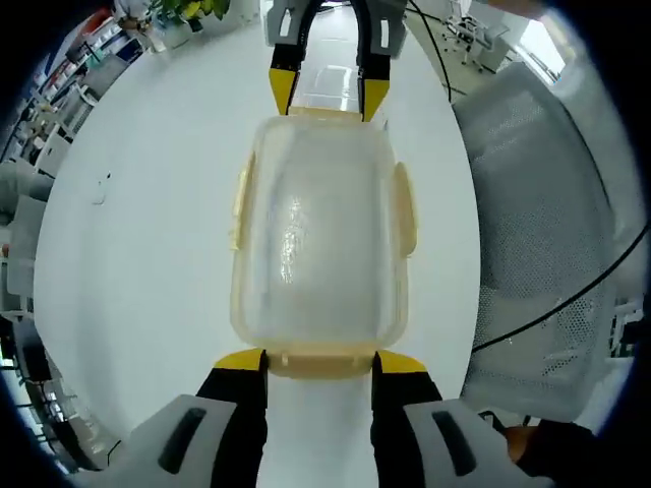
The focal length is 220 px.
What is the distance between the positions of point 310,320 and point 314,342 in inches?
0.70

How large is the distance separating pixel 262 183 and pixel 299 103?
0.487 ft

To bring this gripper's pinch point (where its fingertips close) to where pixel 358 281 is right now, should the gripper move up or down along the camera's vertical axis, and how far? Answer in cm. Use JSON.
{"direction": "up", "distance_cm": 2.6}

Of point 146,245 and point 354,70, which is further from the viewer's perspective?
point 354,70

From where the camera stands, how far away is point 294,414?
0.18m

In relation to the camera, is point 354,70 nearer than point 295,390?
No

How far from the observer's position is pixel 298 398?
18.0 centimetres

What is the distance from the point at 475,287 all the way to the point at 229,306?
270 mm

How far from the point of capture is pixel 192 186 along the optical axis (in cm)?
22.3

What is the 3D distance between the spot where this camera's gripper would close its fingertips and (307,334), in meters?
0.04

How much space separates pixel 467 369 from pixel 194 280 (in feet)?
1.11

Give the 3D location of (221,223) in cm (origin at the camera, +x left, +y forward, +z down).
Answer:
(10.9, 21.3, -3.1)

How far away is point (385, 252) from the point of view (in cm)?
18.6

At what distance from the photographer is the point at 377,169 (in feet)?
0.69

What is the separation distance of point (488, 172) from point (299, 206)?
273 millimetres

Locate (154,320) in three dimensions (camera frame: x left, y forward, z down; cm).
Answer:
(20.5, 19.2, 8.4)

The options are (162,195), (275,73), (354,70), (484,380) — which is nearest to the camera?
(275,73)

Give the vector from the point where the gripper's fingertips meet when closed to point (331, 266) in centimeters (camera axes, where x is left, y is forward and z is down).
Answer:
(-1.0, 5.5, -3.8)

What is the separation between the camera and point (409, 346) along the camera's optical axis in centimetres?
19.0

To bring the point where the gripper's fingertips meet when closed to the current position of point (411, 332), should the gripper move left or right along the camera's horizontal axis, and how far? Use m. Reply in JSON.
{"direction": "right", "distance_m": 0.092}

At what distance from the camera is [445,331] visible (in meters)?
0.19

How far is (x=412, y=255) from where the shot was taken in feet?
0.68

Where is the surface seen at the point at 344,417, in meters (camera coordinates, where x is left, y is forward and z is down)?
(-0.023, 0.175, 0.173)

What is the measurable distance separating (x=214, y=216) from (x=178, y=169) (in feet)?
0.35

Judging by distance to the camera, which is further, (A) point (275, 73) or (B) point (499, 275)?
(B) point (499, 275)

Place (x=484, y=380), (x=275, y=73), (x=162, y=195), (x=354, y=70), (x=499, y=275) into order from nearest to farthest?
(x=275, y=73), (x=484, y=380), (x=499, y=275), (x=162, y=195), (x=354, y=70)

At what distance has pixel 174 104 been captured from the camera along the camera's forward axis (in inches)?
10.29
